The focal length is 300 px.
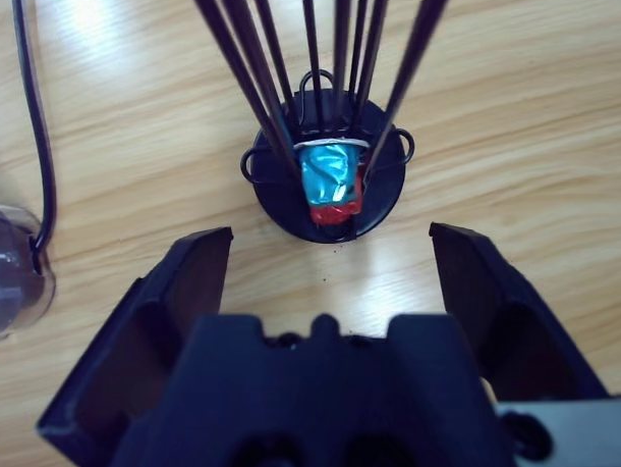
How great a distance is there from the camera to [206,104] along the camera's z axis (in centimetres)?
23.5

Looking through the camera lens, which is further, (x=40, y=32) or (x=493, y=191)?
(x=40, y=32)

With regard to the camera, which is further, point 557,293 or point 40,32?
point 40,32

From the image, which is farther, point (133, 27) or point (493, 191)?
point (133, 27)

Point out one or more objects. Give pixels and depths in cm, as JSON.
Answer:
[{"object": "capsule holder", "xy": [330, 179], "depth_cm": 12.6}]

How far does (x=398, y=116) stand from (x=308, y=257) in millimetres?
124

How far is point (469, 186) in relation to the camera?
0.22 meters

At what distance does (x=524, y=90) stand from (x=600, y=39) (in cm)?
8.0

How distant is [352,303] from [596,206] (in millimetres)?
196

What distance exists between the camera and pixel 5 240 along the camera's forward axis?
203 millimetres

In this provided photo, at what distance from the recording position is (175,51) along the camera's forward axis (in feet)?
0.79

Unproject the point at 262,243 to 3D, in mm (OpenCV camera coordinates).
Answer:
(-36, 7, 225)

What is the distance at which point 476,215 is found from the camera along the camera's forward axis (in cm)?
21.8

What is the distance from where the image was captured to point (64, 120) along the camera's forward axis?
24.0 centimetres

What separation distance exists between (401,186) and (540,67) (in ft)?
0.47

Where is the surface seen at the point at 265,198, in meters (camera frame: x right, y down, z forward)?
(-0.033, -0.025, 0.221)

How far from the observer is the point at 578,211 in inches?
8.44

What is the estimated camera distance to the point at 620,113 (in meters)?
0.22
